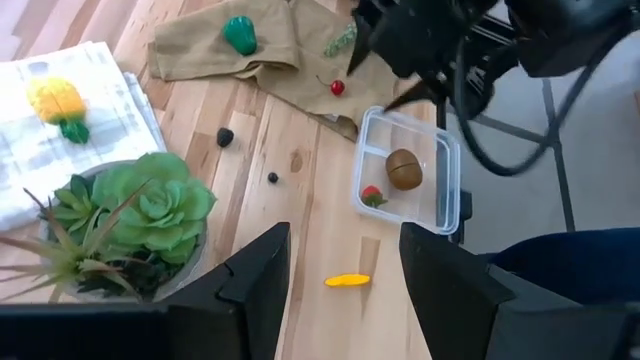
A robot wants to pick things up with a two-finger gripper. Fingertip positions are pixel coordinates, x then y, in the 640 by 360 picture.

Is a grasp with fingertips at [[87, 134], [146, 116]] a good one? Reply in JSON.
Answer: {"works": false, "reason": "misses"}

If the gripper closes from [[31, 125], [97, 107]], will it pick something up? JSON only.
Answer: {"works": true}

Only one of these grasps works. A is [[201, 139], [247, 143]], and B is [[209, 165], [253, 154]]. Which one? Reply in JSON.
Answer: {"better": "A", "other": "misses"}

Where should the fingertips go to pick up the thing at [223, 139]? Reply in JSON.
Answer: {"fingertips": [[209, 137], [240, 141]]}

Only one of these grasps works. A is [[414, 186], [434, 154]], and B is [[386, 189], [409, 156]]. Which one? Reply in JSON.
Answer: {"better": "B", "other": "finger_hits_object"}

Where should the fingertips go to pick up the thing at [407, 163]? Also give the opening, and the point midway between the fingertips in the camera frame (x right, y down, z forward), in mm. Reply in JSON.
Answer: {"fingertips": [[381, 153], [415, 194]], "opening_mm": 86, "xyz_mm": [125, -15, 532]}

